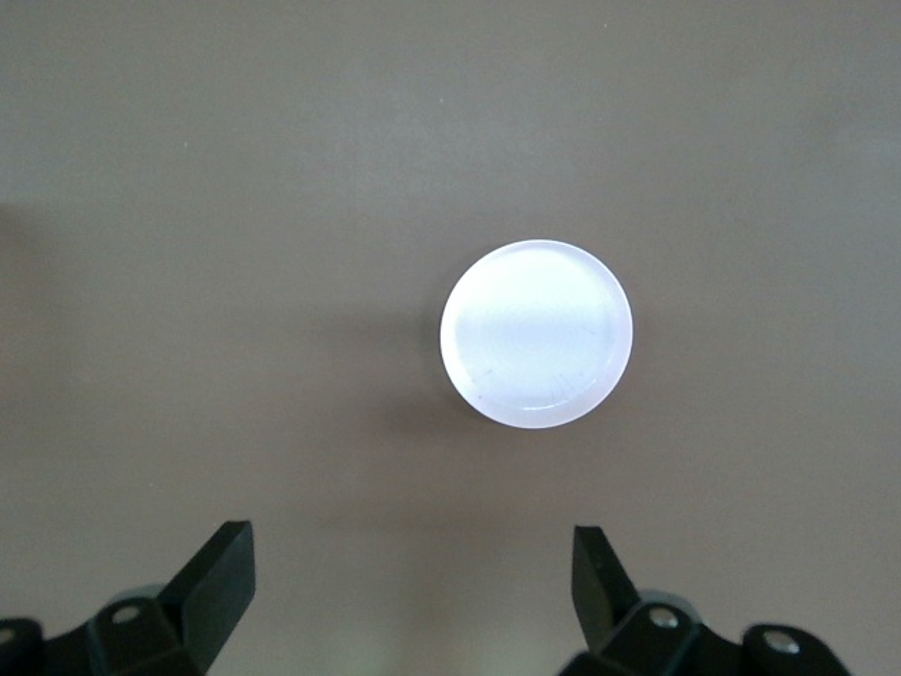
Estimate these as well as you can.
1. Would a 0.14 meters slot accommodate the white plate widthwise? Reply YES or NO.
NO
2. What's the distance from my viewpoint to the white plate?
around 0.538 meters
